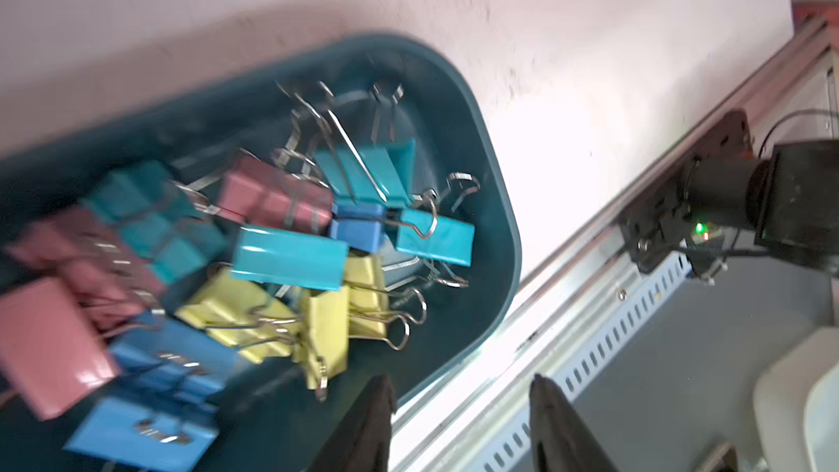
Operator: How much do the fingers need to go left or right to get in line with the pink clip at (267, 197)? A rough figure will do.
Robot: 10 cm to the left
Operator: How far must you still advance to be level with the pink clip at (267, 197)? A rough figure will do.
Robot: Approximately 10 cm
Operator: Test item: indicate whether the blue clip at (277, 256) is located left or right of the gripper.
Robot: Left
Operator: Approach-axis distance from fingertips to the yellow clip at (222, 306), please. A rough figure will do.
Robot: Approximately 7 cm
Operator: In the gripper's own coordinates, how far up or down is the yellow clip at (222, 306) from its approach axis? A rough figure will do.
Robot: 3 cm down
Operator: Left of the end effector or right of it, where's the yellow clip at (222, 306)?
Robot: Left
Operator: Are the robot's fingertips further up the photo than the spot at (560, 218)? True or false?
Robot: False
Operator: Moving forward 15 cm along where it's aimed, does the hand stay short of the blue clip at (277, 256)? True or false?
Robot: False
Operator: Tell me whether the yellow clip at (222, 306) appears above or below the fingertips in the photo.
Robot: Above
